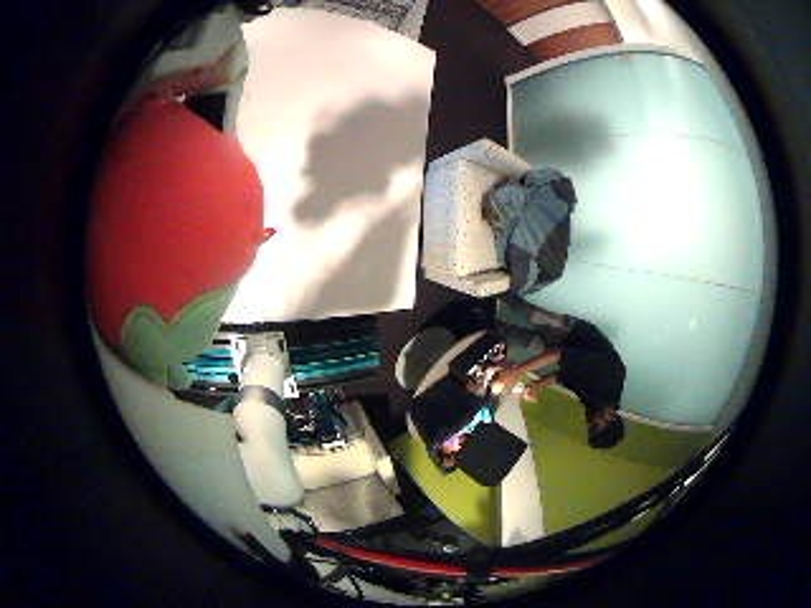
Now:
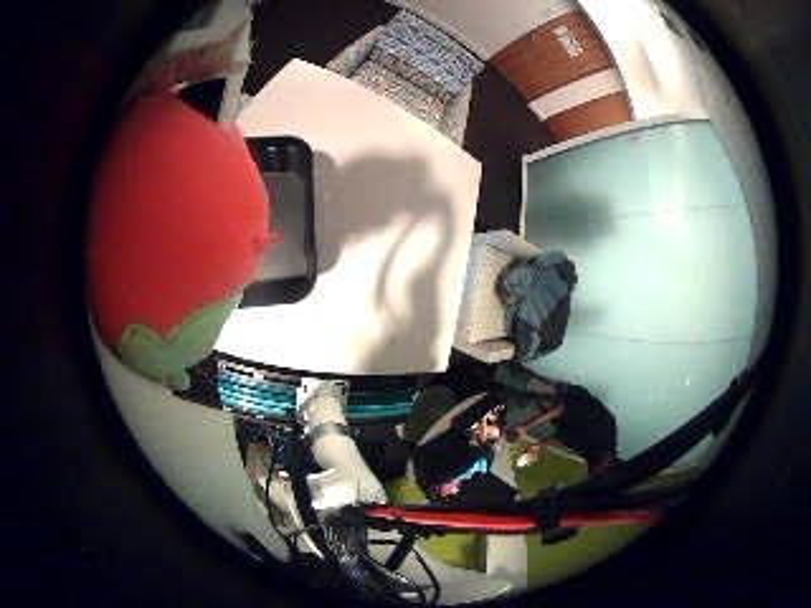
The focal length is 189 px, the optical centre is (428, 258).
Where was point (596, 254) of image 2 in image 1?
[594, 176]
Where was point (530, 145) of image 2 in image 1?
[513, 65]
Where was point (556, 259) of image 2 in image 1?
[550, 175]
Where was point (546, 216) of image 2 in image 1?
[535, 137]
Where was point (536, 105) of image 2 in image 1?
[515, 29]
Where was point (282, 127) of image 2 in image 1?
out of view
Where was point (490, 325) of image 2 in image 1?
[479, 254]
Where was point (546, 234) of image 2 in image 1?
[536, 155]
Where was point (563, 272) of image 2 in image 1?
[560, 190]
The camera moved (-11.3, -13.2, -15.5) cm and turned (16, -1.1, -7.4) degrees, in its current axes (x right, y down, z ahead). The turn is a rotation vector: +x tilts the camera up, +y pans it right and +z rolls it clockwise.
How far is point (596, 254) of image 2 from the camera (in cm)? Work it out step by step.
In image 1: (594, 176)
Lens distortion: too large to triangulate
Depth by eye: about 146.6 cm
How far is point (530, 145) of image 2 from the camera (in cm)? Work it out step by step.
In image 1: (513, 65)
Lens distortion: too large to triangulate
Depth by eye: about 289.0 cm
